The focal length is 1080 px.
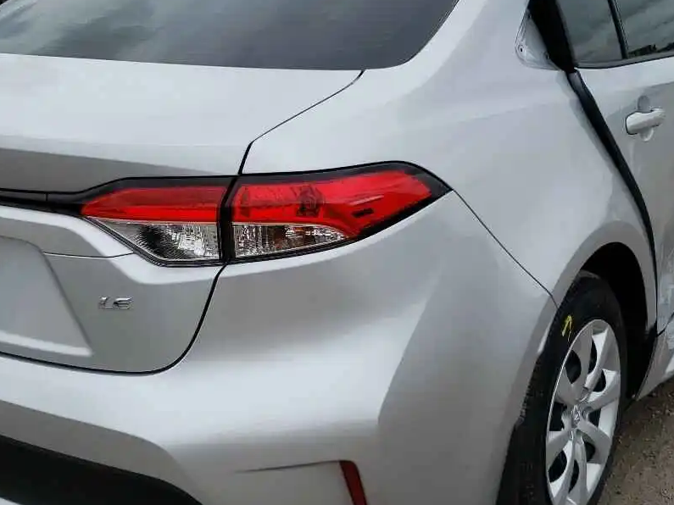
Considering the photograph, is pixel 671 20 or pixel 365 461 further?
pixel 671 20

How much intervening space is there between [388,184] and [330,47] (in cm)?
48

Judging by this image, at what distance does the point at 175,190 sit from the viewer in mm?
2029

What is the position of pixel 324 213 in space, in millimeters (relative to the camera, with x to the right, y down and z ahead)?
(-24, -73, 2045)

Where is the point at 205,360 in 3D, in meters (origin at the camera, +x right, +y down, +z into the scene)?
(-0.25, 0.21, 2.08)

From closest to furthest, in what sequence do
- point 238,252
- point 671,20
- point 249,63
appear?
1. point 238,252
2. point 249,63
3. point 671,20

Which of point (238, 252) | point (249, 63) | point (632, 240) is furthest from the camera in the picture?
point (632, 240)

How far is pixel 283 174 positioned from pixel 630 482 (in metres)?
1.85

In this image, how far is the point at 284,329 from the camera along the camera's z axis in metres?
2.07

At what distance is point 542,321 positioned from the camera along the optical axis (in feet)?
8.01

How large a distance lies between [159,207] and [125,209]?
0.24 ft

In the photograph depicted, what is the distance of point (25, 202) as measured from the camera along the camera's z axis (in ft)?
7.10

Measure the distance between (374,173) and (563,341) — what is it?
77 centimetres

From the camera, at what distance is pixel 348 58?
7.84 ft

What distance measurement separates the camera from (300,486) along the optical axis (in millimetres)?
2096

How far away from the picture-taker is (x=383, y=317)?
2.10 m

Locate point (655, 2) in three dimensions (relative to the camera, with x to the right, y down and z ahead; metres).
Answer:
(1.02, -0.80, 3.45)

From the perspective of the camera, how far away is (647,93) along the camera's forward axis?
3.09 m

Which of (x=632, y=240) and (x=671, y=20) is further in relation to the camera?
(x=671, y=20)

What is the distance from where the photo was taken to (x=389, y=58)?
7.81 feet

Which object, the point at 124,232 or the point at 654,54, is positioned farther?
the point at 654,54

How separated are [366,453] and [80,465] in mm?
566

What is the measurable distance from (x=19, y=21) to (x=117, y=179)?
3.88 ft
